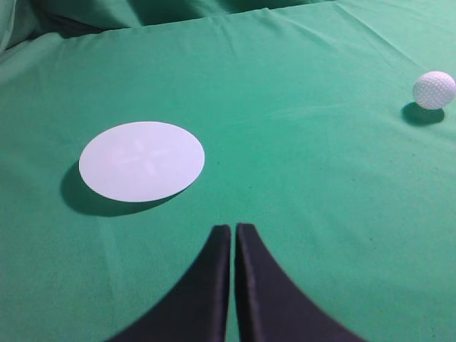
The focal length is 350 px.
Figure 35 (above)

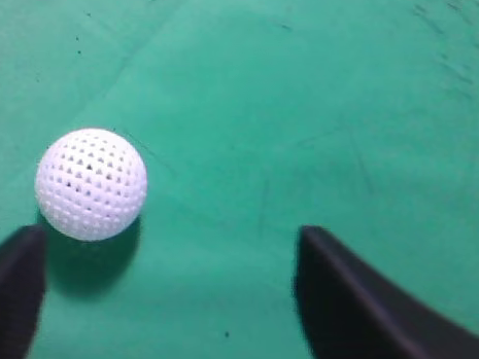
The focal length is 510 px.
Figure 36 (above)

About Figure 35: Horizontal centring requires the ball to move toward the left.
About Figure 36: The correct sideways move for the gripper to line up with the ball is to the left.
